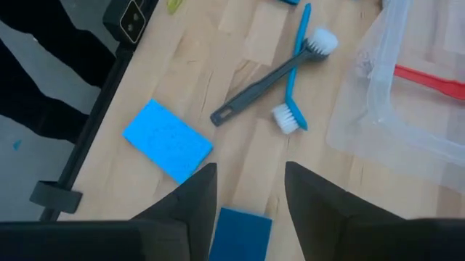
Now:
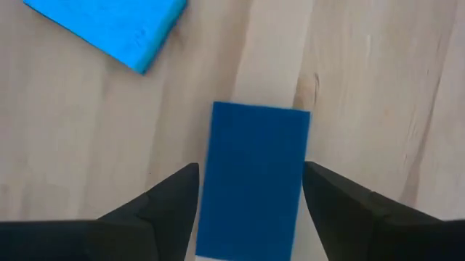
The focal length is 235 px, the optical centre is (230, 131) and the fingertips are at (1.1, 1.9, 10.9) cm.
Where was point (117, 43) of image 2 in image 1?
[172, 168]
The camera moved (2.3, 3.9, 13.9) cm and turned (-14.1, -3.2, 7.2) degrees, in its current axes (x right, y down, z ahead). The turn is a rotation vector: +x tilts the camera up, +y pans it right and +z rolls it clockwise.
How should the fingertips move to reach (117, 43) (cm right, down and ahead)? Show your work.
In image 1: (172, 168)
Lens distortion: small
With the camera's turn undone = (172, 168) rotated by (14.1, 3.2, -7.2) degrees = (188, 116)
Parallax in y = 116 - 43 = 73 px
Pixels from centre = 116 - 131 = -15 px
Depth = (focal length × move down - pixels from centre × move ahead) / parallax = (235 × 3.9 - (-15) × 13.9) / 73 = (916.5 - (-208.5)) / 73 = 1125 / 73 = 15.4 cm
Right of the camera = (x - centre x) × depth / focal length = (117 - 230) × 15.4 / 235 = -7.4 cm
Down from the camera = (y - centre y) × depth / focal length = (43 - 131) × 15.4 / 235 = -5.8 cm
From the fingertips = (right, down, depth) - fingertips = (-7.4, -5.8, 15.4) - (1.1, 1.9, 10.9) = (-8.5, -7.7, 4.5) cm
Between the fingers? no
